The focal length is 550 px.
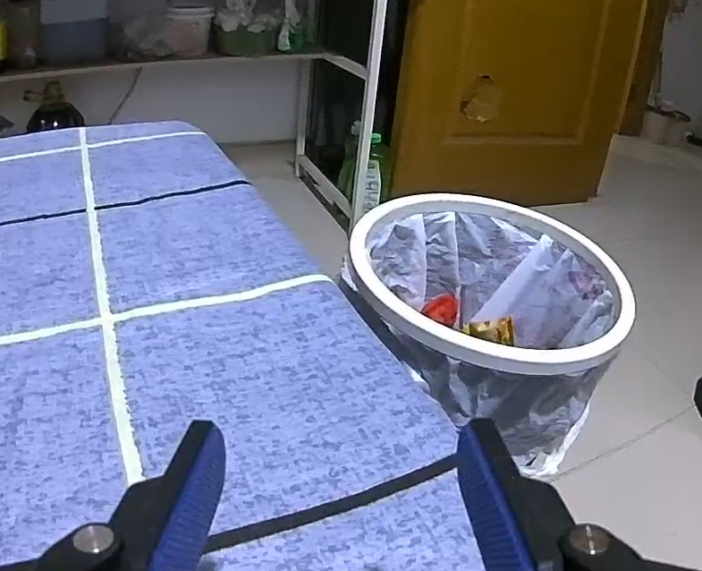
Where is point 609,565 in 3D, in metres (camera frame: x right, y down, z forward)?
(0.039, 0.042, 0.068)

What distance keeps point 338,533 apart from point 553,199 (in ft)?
5.25

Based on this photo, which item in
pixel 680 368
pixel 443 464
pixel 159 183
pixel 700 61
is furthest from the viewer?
pixel 700 61

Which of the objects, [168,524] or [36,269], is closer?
[168,524]

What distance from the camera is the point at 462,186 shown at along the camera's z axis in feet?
4.70

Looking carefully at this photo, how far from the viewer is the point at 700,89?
2.97 m

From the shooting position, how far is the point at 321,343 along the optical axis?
0.977 feet

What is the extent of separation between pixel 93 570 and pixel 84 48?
126.2 centimetres

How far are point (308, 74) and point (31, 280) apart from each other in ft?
4.17

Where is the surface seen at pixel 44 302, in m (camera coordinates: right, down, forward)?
(-0.184, 0.010, 0.295)

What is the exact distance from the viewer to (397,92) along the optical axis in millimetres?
1255

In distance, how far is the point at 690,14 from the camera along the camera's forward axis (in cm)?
262.7

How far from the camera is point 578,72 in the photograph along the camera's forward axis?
55.64 inches

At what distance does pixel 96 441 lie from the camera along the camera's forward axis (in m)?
0.22

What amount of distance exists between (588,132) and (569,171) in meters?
0.14

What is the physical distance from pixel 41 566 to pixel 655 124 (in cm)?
340.2

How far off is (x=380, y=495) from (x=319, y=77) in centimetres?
134.0

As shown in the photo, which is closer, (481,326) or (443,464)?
(443,464)

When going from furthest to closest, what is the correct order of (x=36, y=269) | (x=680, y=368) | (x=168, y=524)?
(x=680, y=368) → (x=36, y=269) → (x=168, y=524)

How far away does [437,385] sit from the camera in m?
0.37

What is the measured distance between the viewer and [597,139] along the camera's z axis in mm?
1592

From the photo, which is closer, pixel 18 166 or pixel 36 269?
pixel 36 269

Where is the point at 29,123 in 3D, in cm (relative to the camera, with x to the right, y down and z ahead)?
(-76.7, -39.1, 111.7)
